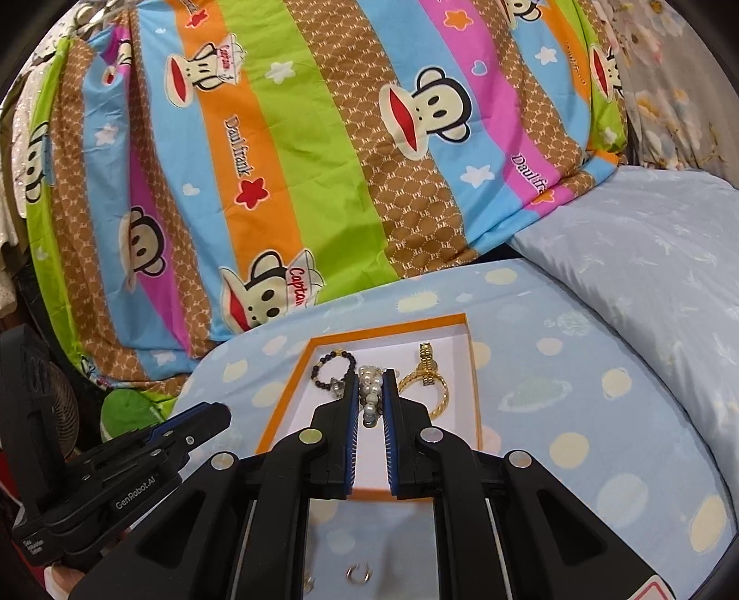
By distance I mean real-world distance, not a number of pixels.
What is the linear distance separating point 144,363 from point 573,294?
0.829 meters

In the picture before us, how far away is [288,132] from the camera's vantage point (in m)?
0.479

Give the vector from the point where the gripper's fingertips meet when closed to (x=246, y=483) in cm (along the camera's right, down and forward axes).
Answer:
(-3.6, 1.2, -6.6)

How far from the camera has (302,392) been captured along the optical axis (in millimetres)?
340

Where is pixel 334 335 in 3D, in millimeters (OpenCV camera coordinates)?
(-50, 32, 378)

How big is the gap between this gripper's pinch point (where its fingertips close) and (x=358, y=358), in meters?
0.237

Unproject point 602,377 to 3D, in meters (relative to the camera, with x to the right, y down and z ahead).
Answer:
(0.226, 0.066, 0.208)

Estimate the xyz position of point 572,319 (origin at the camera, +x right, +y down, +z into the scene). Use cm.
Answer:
(24.1, 1.0, 28.4)

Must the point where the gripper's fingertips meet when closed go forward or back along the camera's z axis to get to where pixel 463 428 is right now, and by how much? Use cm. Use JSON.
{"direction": "forward", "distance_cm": 10.5}

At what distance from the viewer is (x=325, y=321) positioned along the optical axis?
46.7cm

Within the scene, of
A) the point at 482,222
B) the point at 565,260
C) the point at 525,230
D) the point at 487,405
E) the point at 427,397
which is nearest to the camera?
the point at 487,405

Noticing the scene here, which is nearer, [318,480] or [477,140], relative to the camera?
[318,480]

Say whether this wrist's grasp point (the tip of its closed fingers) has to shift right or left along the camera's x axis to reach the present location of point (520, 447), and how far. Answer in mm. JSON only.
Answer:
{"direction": "right", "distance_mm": 123}

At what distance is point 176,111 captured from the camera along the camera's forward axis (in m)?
0.416

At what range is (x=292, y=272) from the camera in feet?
1.686

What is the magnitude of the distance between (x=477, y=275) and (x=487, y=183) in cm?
18.4

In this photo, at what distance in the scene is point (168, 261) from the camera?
574 mm

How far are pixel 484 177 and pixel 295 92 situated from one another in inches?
16.66

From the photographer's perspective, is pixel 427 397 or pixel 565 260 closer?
pixel 427 397

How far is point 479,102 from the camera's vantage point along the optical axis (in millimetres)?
449

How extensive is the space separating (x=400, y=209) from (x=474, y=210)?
0.135 meters

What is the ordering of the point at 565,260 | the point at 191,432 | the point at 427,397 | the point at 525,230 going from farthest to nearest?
1. the point at 525,230
2. the point at 565,260
3. the point at 427,397
4. the point at 191,432

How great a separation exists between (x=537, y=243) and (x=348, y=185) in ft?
1.122

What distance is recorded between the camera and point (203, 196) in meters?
0.475

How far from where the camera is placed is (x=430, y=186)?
0.485 metres

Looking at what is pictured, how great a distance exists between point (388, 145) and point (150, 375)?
0.718m
